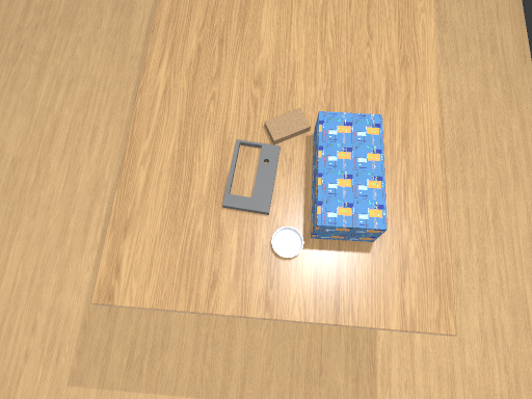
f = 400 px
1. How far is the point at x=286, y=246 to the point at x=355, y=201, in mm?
165
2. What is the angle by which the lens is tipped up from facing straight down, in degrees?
19
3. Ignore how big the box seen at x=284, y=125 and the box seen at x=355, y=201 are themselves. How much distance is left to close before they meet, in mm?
11
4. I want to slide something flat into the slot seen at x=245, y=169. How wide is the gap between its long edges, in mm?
47
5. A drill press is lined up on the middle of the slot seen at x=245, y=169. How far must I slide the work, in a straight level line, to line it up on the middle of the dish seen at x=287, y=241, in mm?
175
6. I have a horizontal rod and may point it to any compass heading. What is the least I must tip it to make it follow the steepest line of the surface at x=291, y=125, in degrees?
0
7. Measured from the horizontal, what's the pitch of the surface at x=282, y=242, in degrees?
0
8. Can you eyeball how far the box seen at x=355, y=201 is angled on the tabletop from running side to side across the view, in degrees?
87
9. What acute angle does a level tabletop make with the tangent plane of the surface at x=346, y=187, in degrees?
0
